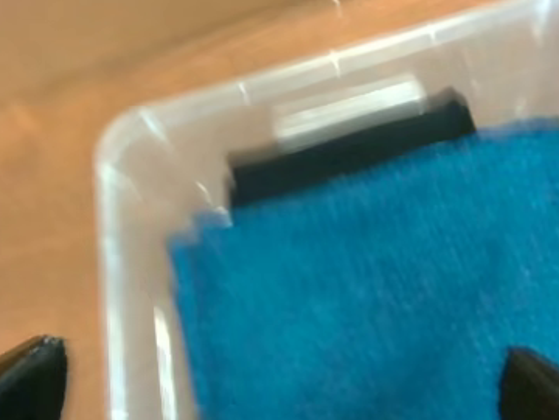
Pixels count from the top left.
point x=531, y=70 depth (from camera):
27.3 centimeters
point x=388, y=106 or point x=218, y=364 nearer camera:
Point x=218, y=364
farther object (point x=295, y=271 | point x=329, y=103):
Point x=329, y=103
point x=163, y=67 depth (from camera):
46.3 centimeters
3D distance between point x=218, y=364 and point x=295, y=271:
5.8 centimeters
